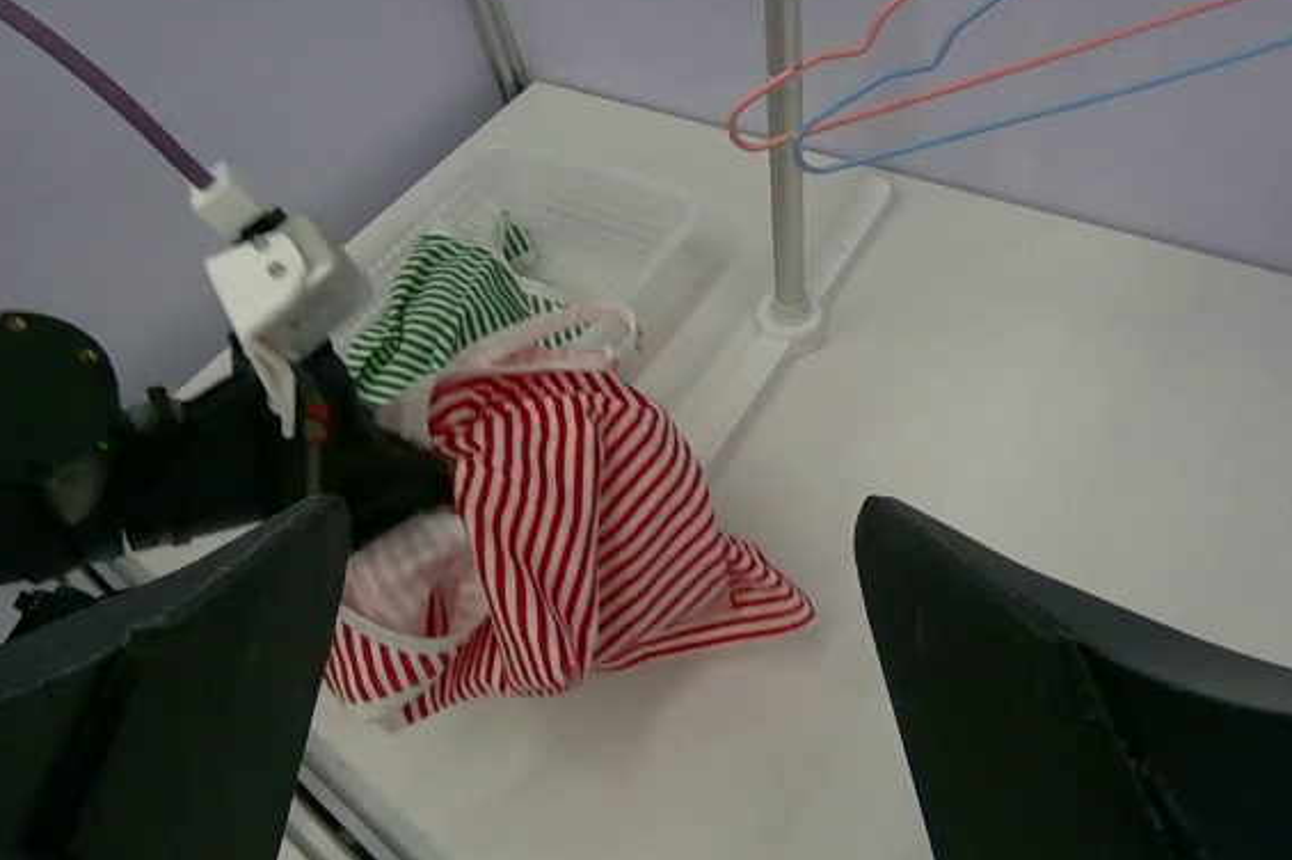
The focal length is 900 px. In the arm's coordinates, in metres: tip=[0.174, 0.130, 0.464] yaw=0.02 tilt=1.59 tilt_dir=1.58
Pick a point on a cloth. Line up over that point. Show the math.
Cloth: at (597, 568)
Spot straight below the gripper: below the picture
Offset right in the picture: about -0.065 m
Offset up in the picture: about 0.150 m
Picture right, in the arm's axes = (cos(yaw), sin(yaw)) = (cos(0.02), sin(0.02)) = (1.000, 0.020)
Picture up, in the arm's axes = (-sin(yaw), cos(yaw)) = (-0.020, 1.000)
Move = offset right * picture right + offset up * picture up = -0.065 * (1.000, 0.020) + 0.150 * (-0.020, 1.000) = (-0.068, 0.149) m
New position = tip + move = (0.174, 0.130) + (-0.068, 0.149) = (0.106, 0.279) m
Length of the move = sqrt((-0.068)^2 + 0.149^2) = 0.164 m
Already lined up (within 0.02 m)? 0.164 >= 0.02, so no
